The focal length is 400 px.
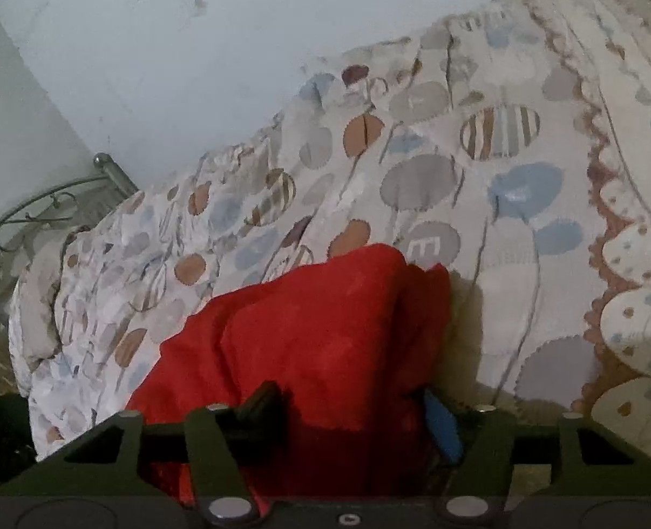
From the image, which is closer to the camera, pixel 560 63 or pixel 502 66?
pixel 560 63

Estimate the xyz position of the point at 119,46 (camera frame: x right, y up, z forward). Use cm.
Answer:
(-88.8, 94.6, 138.3)

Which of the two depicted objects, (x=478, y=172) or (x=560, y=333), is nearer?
(x=560, y=333)

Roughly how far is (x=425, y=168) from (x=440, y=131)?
56mm

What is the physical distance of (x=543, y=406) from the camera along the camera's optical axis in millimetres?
143

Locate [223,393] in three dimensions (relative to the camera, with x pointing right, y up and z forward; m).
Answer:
(-0.045, -0.056, 0.168)

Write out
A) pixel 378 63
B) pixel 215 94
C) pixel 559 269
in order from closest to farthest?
pixel 559 269 < pixel 378 63 < pixel 215 94

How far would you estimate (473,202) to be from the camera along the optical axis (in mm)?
291

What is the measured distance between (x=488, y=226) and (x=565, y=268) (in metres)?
0.076

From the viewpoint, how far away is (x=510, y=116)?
328 mm

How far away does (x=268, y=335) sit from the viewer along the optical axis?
16.3 cm

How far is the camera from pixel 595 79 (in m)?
0.276

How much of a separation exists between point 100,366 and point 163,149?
1389 millimetres

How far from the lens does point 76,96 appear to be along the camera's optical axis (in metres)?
1.582

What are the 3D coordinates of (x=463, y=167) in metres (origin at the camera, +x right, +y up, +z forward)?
(0.117, 0.085, 0.324)

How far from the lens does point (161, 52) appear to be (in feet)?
4.516

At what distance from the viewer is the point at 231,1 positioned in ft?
3.928

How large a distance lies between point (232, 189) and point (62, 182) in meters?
1.513

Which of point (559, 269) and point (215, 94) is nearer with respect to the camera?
point (559, 269)

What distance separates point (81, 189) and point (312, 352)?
1935mm

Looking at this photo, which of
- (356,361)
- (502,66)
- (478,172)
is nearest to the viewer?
(356,361)

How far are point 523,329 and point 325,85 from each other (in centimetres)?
49.3

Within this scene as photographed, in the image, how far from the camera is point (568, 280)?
0.186 m
